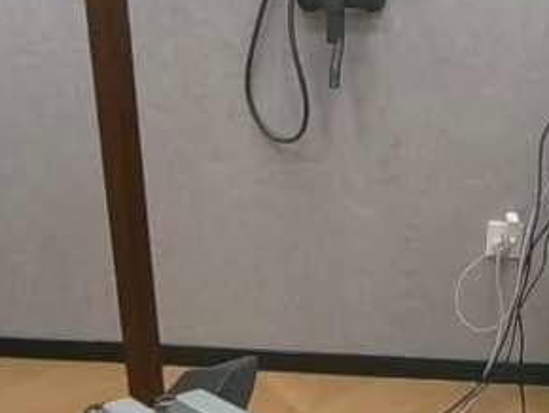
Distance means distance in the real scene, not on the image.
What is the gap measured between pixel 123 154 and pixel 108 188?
51 millimetres

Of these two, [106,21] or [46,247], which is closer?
[106,21]

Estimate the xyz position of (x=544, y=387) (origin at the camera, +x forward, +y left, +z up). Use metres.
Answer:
(1.800, -0.675, -0.455)

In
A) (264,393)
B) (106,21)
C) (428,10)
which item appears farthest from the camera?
(264,393)

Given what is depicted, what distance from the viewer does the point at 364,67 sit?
166.9 cm

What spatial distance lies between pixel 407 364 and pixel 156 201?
0.741m

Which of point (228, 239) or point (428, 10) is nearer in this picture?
point (428, 10)

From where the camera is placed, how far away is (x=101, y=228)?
1918mm

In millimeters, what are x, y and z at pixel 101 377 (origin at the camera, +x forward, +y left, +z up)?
(1967, 425, -430)

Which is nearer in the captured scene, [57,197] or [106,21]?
[106,21]

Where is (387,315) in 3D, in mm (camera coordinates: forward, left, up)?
(1842, -282, -270)

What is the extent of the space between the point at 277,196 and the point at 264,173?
0.063 metres

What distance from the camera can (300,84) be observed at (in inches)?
67.46

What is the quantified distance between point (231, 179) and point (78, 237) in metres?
0.428

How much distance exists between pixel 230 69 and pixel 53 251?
0.660 m

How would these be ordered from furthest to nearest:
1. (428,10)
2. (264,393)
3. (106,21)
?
(264,393) > (428,10) > (106,21)

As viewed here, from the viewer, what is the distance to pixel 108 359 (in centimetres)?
202.8

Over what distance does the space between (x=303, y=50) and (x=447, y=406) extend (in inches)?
35.50

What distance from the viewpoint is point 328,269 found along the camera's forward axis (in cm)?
183.7

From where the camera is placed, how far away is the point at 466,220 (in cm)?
172.4

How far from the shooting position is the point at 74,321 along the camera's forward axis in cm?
203.0

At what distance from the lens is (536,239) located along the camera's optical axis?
5.475 ft

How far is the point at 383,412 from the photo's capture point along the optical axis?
1747 millimetres
